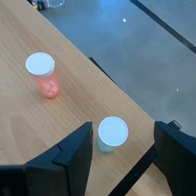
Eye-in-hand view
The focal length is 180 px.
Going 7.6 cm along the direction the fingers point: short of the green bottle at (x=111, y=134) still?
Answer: No
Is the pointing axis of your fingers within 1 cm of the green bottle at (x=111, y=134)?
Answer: No
